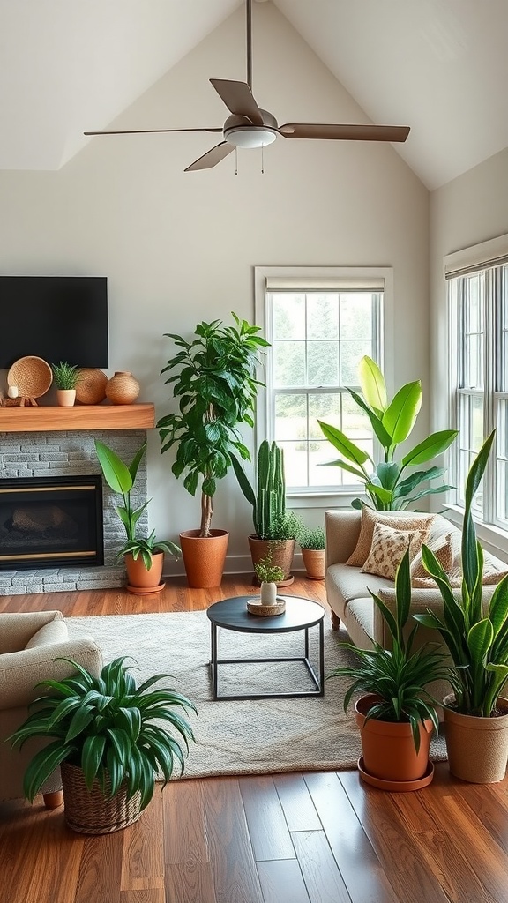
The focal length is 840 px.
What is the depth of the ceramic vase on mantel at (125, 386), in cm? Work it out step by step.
Opposite edges: (105, 389), (140, 388)
Real size ≈ 24.2 cm
Size in pixels = √((140 − 105)² + (389 − 388)²) = 35 px
Distance = focal length × real size ÷ size in pixels = 840 × 24.2 ÷ 35 = 580.8 cm
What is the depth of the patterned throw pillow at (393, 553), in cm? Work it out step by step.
Opposite edges: (402, 530), (387, 579)
Real size ≈ 26.9 cm
Size in pixels = √((402 − 387)² + (579 − 530)²) = 51 px
Distance = focal length × real size ÷ size in pixels = 840 × 26.9 ÷ 51 = 443.1 cm
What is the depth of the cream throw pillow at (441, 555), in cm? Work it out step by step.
Opposite edges: (450, 534), (412, 577)
Real size ≈ 26.8 cm
Size in pixels = √((450 − 412)² + (577 − 534)²) = 57 px
Distance = focal length × real size ÷ size in pixels = 840 × 26.8 ÷ 57 = 394.9 cm
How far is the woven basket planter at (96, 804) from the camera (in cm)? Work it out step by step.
Opposite edges: (61, 781), (141, 813)
Real size ≈ 29.0 cm
Size in pixels = √((141 − 61)² + (813 − 781)²) = 86 px
Distance = focal length × real size ÷ size in pixels = 840 × 29.0 ÷ 86 = 283.3 cm
